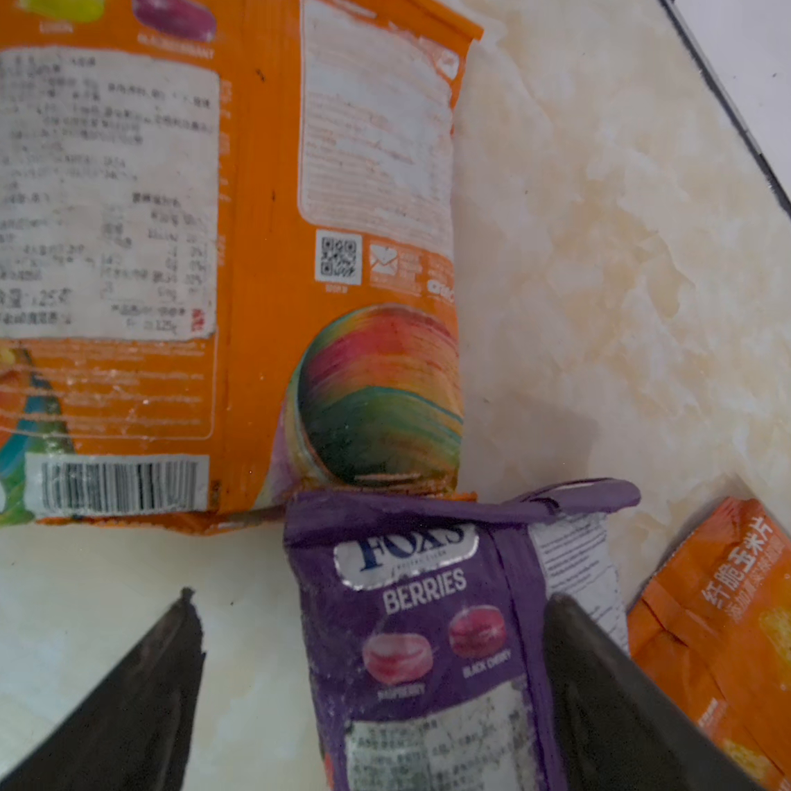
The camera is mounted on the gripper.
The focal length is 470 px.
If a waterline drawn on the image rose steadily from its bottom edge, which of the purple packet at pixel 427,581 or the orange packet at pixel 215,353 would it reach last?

the orange packet

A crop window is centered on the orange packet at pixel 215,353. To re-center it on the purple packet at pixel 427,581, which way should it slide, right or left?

right

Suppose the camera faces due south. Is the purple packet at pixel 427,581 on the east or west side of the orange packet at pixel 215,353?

west

